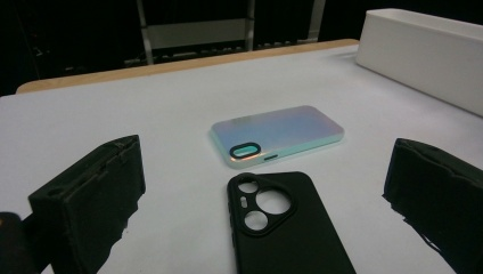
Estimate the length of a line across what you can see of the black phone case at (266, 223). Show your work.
True size ≈ 7.5 cm
Opposite edges: (231, 225), (330, 222)
Size in pixels = √((330 − 231)² + (225 − 222)²) = 99 px
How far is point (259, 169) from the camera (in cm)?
24.6
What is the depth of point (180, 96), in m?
0.360
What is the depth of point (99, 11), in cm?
140.3
